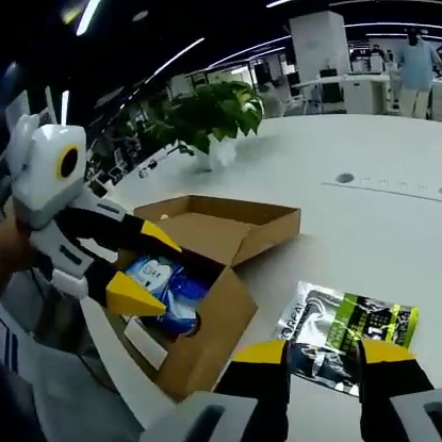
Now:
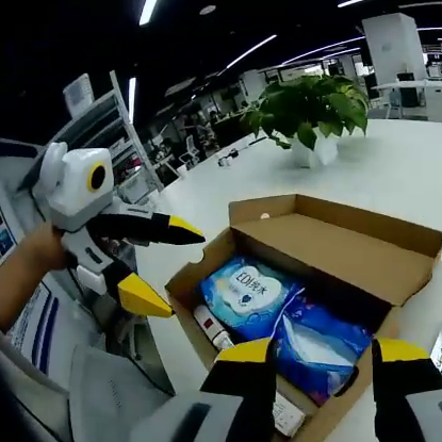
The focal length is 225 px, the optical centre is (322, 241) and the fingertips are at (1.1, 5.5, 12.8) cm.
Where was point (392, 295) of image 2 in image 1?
[226, 258]
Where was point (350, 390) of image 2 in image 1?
[200, 333]
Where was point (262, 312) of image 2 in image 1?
[157, 292]
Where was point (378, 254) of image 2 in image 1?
[231, 231]
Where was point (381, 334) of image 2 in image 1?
[214, 287]
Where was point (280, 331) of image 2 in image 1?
[165, 302]
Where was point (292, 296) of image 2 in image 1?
[174, 274]
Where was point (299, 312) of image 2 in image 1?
[179, 286]
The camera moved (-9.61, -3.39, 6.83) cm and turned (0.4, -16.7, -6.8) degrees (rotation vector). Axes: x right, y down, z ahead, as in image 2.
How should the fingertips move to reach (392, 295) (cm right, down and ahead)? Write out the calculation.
Match in image 1: (226, 258)
Lens distortion: too large to triangulate
Estimated depth ≈ 19.0 cm
Right of the camera ≈ 6.2 cm
Down from the camera ≈ 4.8 cm
From the fingertips = (right, down, depth) − fingertips = (6.2, 4.8, 19.0) − (1.1, 5.5, 12.8) = (5.1, -0.7, 6.2) cm
Would the fingertips close on that exact spot? no
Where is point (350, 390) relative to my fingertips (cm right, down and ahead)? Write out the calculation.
Match in image 1: (200, 333)
Lens distortion: too large to triangulate
Estimated depth ≈ 15.2 cm
Right of the camera ≈ 2.3 cm
Down from the camera ≈ 12.0 cm
From the fingertips = (right, down, depth) − fingertips = (2.3, 12.0, 15.2) − (1.1, 5.5, 12.8) = (1.2, 6.5, 2.4) cm
Would the fingertips close on that exact spot? no
